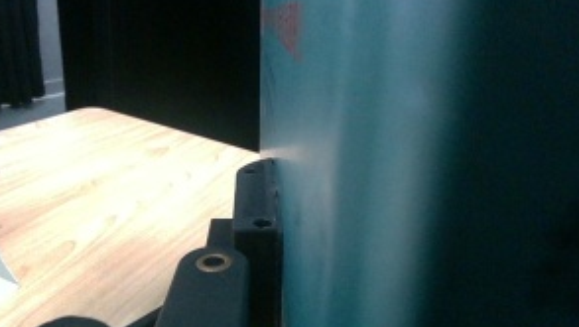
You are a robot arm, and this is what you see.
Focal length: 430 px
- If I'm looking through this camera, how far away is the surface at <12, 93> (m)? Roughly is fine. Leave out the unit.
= 2.0
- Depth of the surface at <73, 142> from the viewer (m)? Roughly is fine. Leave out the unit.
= 0.5
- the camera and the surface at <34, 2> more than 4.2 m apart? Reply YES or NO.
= NO
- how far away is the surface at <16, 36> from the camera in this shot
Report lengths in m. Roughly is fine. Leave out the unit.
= 1.9
